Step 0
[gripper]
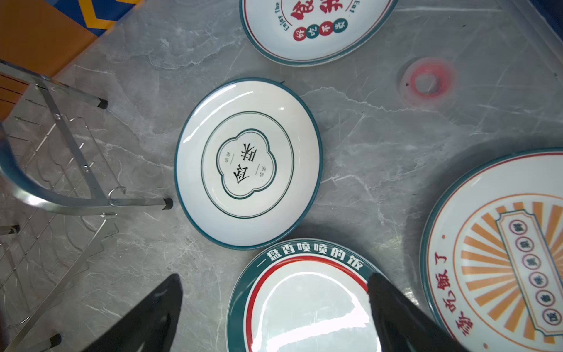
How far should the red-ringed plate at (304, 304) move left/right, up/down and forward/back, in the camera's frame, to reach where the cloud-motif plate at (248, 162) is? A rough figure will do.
left: 70 millimetres, up: 158 millimetres, forward: 32 millimetres
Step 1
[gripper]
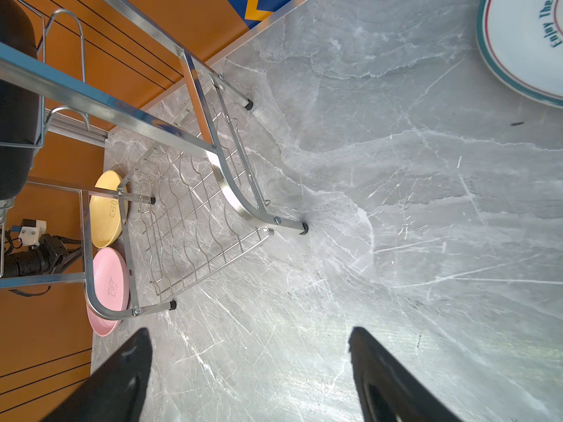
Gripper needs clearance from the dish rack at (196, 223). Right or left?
right
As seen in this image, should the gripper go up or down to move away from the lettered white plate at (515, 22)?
down
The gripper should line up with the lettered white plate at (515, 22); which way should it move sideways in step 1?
right
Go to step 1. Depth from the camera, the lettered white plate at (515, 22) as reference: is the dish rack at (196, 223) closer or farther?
farther
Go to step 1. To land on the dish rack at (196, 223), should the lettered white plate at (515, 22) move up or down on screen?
down
